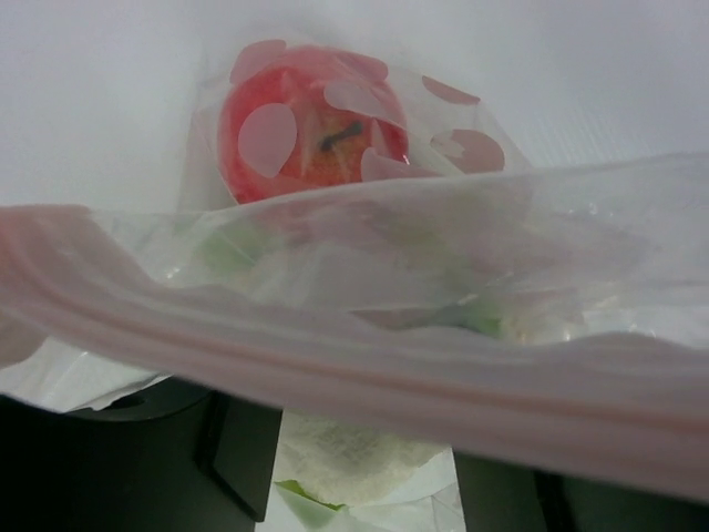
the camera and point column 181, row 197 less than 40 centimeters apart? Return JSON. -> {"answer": true}
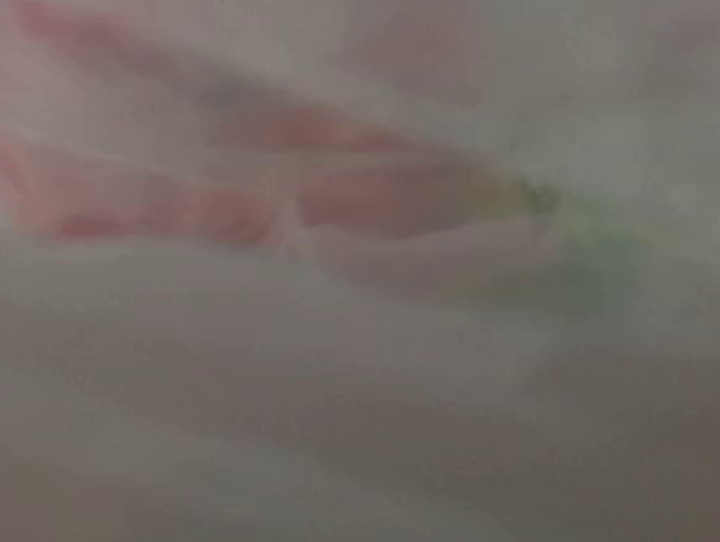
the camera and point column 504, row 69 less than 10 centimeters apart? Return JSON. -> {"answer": false}
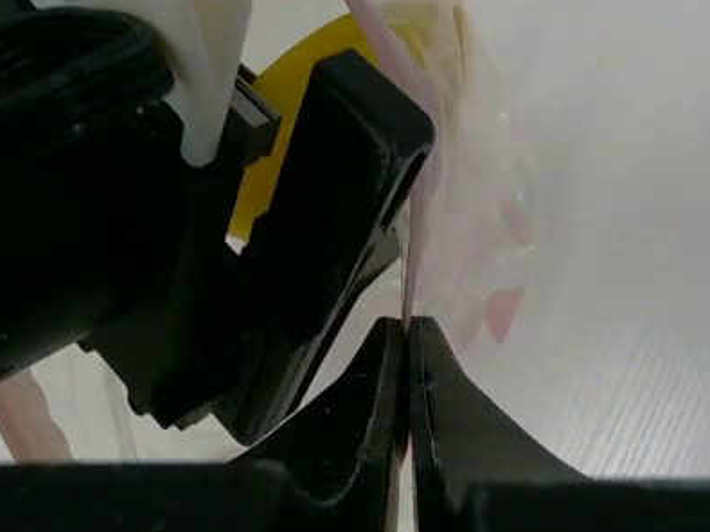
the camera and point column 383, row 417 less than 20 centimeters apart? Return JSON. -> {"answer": true}
